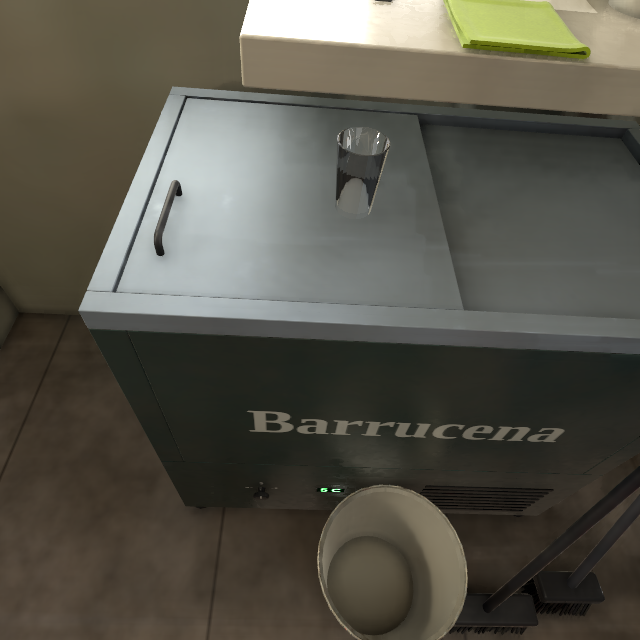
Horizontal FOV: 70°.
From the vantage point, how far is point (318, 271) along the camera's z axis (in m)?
0.583

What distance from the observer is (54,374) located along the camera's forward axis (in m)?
1.350

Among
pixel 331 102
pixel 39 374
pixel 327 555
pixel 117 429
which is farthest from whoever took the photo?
pixel 39 374

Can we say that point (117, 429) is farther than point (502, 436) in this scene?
Yes

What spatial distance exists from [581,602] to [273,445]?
0.786 m

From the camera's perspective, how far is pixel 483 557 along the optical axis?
3.710ft

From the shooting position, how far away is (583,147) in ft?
2.779

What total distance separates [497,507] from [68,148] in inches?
50.53

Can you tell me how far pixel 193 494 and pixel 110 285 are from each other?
2.176 feet

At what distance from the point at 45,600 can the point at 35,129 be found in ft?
3.362

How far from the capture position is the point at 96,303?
52.3 cm

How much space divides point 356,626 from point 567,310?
0.849m

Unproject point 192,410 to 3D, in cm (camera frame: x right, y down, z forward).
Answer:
(-19.7, 14.0, 70.8)

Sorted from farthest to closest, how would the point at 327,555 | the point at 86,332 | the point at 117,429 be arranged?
the point at 86,332, the point at 117,429, the point at 327,555

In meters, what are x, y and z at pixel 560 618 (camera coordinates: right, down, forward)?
(0.557, 0.691, 1.063)

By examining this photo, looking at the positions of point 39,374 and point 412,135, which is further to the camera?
point 39,374

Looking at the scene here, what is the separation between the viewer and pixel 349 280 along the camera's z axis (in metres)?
0.577

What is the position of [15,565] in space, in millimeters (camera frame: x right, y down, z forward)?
(-695, 560, 1049)

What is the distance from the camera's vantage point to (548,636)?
1040 millimetres

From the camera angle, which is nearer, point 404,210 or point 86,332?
point 404,210

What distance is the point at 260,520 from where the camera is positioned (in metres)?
1.146

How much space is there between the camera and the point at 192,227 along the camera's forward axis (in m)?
0.616

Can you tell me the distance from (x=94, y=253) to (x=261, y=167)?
0.773 meters
